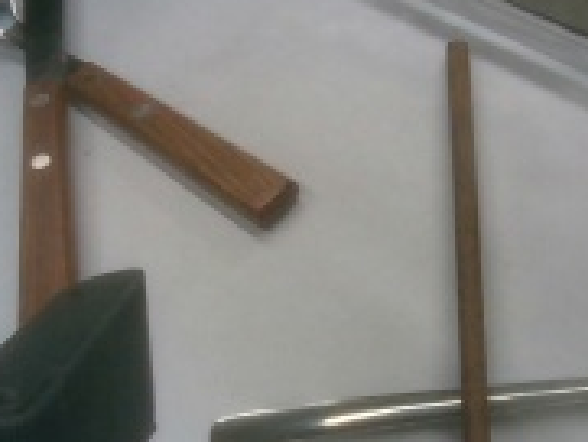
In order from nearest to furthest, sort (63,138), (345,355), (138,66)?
(345,355)
(63,138)
(138,66)

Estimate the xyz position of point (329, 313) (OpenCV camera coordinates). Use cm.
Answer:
(1.0, 2.5, 18.9)

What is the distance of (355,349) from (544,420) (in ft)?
0.162

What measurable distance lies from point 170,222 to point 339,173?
0.175ft

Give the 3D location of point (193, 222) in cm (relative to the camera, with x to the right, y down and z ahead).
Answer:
(-3.0, 0.1, 21.5)

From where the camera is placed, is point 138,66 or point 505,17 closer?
point 505,17

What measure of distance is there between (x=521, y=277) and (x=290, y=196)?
69mm

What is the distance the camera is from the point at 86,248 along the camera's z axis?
0.217m

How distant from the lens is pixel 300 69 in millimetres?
243

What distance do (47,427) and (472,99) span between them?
0.183 meters

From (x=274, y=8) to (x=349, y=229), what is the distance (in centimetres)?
10.3

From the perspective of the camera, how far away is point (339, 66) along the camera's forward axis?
24.0 cm

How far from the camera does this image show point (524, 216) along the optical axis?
19.4 centimetres

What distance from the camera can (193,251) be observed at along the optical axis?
20.9cm

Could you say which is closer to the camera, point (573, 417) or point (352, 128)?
point (573, 417)

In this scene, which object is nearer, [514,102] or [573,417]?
[573,417]

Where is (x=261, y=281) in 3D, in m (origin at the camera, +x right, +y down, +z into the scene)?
(-0.009, 0.017, 0.199)

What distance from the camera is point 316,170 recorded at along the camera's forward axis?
0.217m

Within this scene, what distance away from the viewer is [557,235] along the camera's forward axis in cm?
18.9

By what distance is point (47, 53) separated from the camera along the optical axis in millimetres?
258

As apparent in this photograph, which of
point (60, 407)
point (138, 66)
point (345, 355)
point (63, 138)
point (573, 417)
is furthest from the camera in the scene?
point (138, 66)

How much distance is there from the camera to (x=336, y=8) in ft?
0.844
